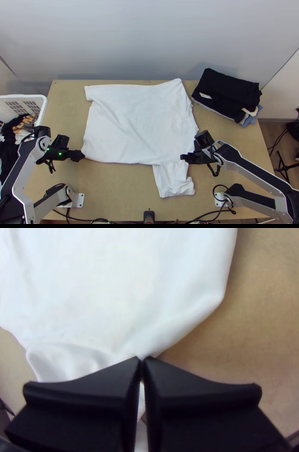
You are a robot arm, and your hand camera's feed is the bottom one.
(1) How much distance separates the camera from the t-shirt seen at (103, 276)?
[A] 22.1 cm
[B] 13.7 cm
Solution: B
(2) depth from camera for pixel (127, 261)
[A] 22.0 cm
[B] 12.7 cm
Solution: B
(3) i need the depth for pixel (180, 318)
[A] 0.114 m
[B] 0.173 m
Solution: A
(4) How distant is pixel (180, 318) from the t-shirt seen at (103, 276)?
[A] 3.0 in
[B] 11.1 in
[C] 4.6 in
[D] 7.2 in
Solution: A
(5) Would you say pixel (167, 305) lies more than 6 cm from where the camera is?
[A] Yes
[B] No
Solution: A
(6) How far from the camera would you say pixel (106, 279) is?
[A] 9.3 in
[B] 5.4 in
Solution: B
